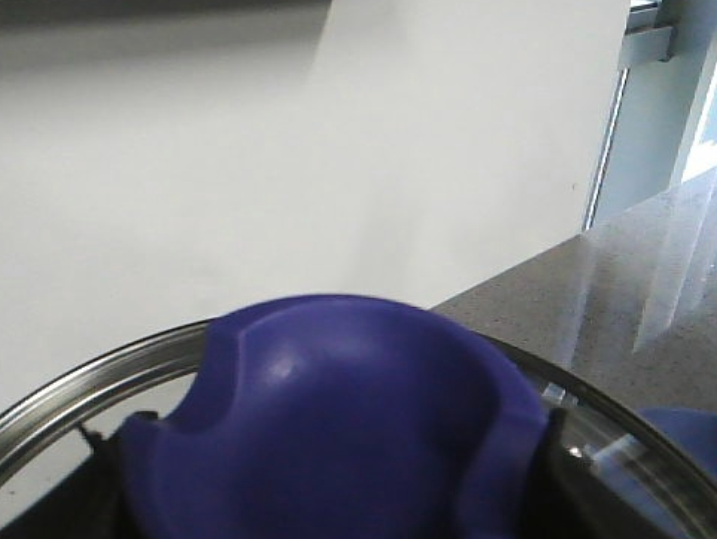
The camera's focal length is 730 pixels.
Query: Range to the spot at column 247, row 364?
Result: 11.8 cm
Query: The spot at column 573, row 160 further away than the spot at column 680, row 209? True or false?
Result: false
Query: Depth estimate for the spot at column 510, row 450, please.
Result: 10.5 cm
Query: Please tell me the depth of the spot at column 216, row 244 as seen from the camera.
Result: 45.2 cm
Query: Estimate, in the real 3D scene, the distance from the spot at column 165, row 137 to the spot at column 216, row 244.
Result: 8.1 cm
Query: Give me the depth of the spot at column 165, row 137.
Result: 39.6 cm
Query: At what distance from the camera does the spot at column 76, row 453 appear?
Result: 9.4 cm
